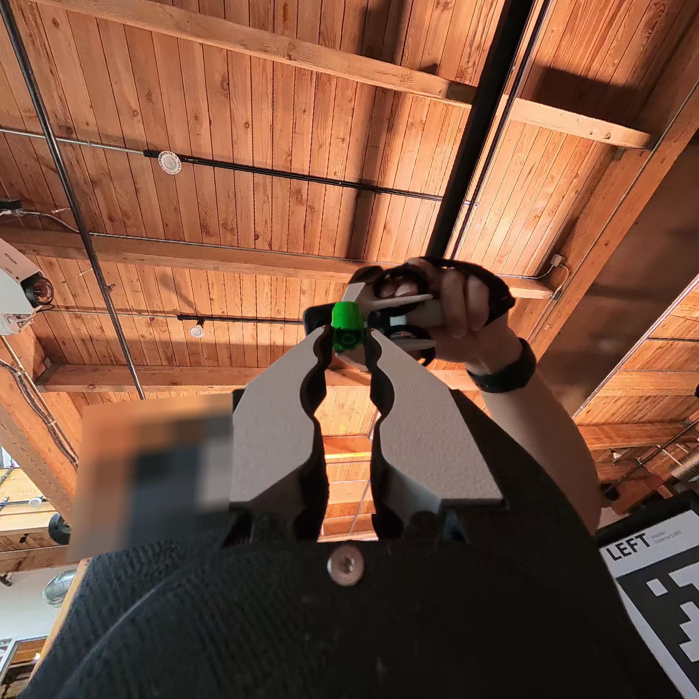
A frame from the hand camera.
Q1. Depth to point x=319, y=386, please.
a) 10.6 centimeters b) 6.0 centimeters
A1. a)

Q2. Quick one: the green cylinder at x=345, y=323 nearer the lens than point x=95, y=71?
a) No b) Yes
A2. b)

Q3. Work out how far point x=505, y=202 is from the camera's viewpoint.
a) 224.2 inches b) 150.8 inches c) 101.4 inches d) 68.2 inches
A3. c)

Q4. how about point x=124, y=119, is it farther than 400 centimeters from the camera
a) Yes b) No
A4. b)

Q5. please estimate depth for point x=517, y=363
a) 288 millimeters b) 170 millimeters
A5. a)

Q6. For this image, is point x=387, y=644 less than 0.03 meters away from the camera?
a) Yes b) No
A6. b)

